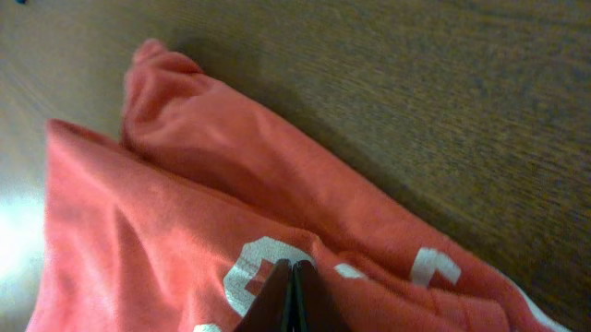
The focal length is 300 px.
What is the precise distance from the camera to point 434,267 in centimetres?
8.5

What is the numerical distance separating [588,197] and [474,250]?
0.089 feet

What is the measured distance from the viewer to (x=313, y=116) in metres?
0.11

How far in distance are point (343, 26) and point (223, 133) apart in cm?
6.2

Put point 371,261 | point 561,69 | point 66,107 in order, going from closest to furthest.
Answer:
point 561,69
point 371,261
point 66,107

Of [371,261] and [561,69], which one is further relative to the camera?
[371,261]

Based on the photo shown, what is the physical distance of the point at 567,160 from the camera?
2.78 inches

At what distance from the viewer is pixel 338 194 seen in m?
0.10

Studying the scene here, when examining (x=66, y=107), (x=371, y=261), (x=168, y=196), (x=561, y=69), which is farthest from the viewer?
(x=66, y=107)

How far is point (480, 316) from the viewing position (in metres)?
0.08

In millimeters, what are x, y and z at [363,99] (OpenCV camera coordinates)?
(24, -22, 102)

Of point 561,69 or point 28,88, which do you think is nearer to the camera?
point 561,69

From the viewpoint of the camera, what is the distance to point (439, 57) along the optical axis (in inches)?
3.49

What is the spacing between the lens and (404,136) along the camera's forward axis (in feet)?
0.31

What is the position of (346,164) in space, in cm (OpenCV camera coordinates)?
(1.9, 0.0, 10.4)

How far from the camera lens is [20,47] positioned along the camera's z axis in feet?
1.24

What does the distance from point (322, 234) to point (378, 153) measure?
33mm

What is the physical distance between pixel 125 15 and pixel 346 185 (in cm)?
21.2

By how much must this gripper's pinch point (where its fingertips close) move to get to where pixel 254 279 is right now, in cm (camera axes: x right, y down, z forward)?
(-1.3, 0.4, 0.6)

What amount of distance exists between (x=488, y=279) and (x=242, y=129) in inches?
3.76

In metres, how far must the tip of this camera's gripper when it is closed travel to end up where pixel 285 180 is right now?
0.03

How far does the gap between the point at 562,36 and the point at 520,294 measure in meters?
0.06

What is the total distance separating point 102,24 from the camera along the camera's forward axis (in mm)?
235

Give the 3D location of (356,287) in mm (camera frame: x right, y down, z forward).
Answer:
(19, 36, 88)

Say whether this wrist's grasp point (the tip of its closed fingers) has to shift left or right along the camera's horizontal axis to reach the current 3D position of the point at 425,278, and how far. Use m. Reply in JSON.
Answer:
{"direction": "right", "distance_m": 0.038}

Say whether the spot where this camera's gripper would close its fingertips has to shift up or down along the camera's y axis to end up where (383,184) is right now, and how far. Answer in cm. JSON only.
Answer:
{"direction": "up", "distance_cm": 2.8}

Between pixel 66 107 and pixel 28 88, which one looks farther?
pixel 28 88
